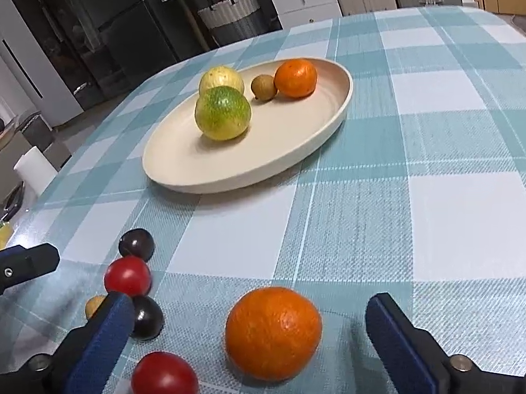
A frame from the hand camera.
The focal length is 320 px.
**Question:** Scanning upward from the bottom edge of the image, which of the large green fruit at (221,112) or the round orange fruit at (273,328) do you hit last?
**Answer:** The large green fruit

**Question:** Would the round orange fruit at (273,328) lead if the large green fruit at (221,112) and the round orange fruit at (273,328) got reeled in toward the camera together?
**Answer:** Yes

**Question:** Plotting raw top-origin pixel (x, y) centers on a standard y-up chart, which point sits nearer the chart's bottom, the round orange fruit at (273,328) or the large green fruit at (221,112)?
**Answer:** The large green fruit

